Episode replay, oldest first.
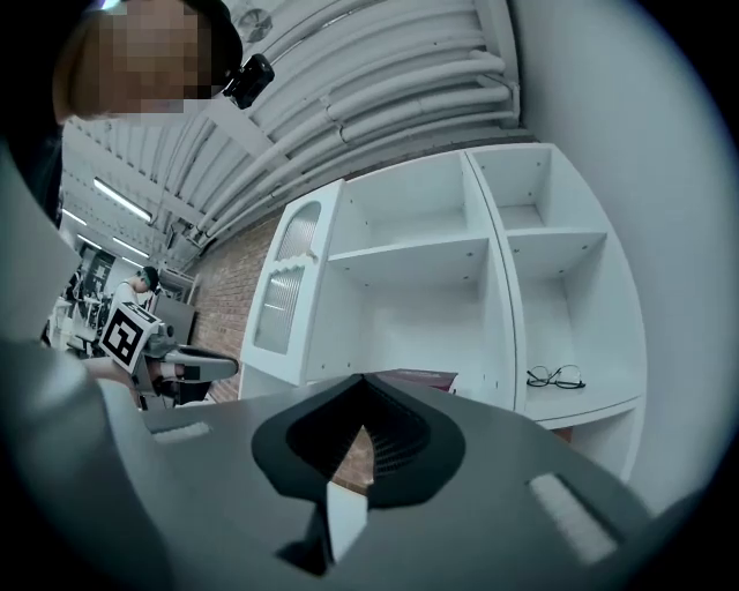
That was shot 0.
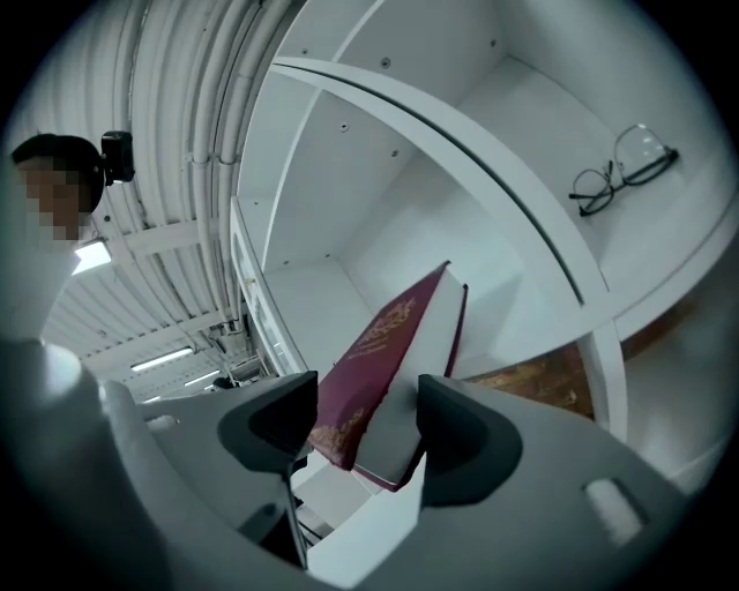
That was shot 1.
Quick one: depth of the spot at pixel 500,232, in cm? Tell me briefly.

Maybe 24.8 cm.

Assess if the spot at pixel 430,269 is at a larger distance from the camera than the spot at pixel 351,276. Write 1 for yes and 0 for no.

0

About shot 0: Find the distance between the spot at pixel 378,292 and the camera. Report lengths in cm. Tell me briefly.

The depth is 62.2 cm.

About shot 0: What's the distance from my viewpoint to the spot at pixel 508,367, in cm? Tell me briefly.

Maybe 21.5 cm.

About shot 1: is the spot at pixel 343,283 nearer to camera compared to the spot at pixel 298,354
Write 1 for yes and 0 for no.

0

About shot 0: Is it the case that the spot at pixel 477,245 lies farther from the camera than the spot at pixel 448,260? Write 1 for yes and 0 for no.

0

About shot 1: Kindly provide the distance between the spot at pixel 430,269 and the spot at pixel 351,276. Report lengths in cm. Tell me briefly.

Just about 24.8 cm.

